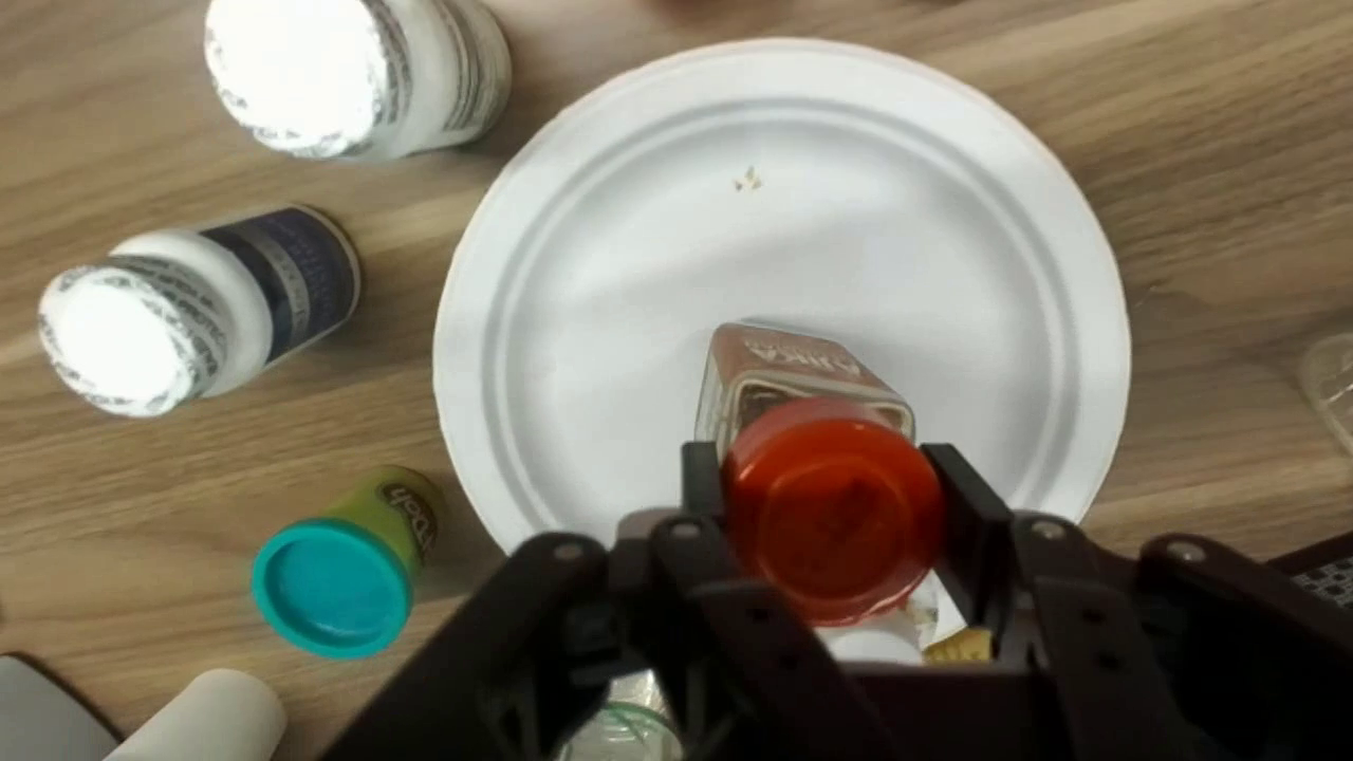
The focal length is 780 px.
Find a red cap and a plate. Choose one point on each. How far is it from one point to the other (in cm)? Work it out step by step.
Red cap: at (829, 479), depth ≈ 14.6 cm
Plate: at (786, 183), depth ≈ 24.1 cm
Gap in the image plane ≈ 8.1 cm
Depth gap = 24.1 - 14.6 = 9.5 cm
Straight-line distance = sqrt(gap in the image plane^2 + depth gap^2) = sqrt(8.1^2 + 9.5^2) = 12.5 cm
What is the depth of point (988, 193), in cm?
22.4
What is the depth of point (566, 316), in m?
0.26
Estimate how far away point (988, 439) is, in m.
0.27
